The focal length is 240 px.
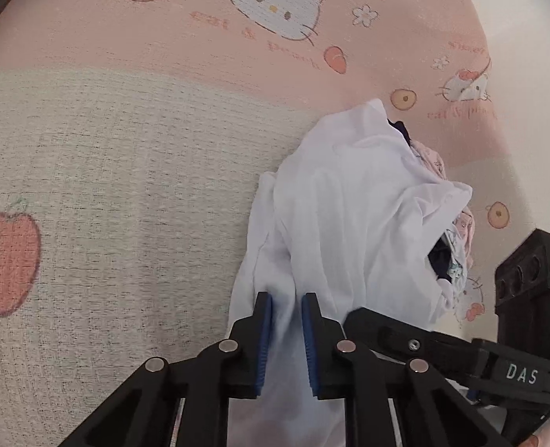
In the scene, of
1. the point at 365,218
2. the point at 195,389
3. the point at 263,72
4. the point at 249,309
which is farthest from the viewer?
the point at 263,72

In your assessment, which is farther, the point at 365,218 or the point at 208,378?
the point at 365,218

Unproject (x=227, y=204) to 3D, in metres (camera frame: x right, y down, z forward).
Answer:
(-0.029, -0.012, 0.149)

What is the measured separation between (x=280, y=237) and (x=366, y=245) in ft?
0.183

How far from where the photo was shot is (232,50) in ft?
0.666

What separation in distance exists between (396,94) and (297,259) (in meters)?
0.556

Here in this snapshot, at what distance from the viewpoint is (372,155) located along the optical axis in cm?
17.8

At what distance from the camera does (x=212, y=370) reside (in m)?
0.064

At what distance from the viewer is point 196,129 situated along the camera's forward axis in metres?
0.151

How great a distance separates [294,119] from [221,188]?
11.8 cm

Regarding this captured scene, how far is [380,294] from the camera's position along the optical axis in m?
0.149

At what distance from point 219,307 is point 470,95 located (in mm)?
671

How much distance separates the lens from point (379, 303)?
0.148 meters

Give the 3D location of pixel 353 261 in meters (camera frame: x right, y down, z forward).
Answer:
(0.047, 0.022, 0.139)

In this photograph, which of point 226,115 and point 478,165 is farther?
point 478,165

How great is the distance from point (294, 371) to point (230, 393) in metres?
0.056

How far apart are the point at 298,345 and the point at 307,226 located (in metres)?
0.066

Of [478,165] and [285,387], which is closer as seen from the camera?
[285,387]

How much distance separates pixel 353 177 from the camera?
0.533 feet

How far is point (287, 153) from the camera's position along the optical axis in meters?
0.197

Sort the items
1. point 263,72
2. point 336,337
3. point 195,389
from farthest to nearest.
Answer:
point 263,72, point 336,337, point 195,389

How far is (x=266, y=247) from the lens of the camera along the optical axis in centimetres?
14.0

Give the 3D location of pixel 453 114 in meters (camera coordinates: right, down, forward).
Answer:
(0.429, -0.273, 0.425)
